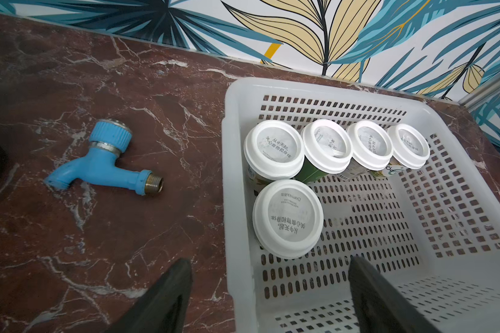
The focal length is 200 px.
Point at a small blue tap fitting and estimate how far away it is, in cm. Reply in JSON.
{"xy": [102, 161], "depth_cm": 22.7}
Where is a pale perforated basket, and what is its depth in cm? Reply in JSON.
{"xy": [231, 189], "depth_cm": 17.1}
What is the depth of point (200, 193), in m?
0.27
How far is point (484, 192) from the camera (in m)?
0.28
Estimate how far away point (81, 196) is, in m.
0.23
